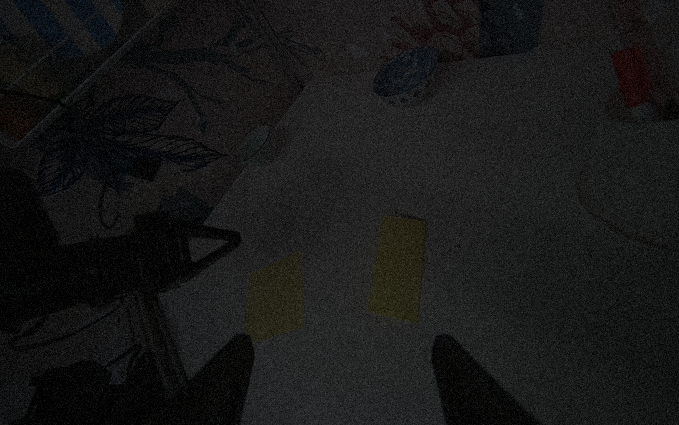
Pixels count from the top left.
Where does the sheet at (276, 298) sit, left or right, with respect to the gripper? left
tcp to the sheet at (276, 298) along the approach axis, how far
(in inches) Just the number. 8.9
